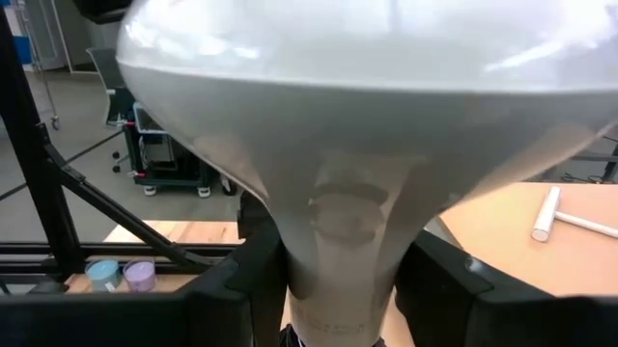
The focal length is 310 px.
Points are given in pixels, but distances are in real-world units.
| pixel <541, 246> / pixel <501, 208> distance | 14 centimetres |
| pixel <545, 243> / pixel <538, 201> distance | 19 centimetres |
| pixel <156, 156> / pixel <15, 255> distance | 190 centimetres |
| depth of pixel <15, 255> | 60 centimetres |
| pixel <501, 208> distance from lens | 78 centimetres |
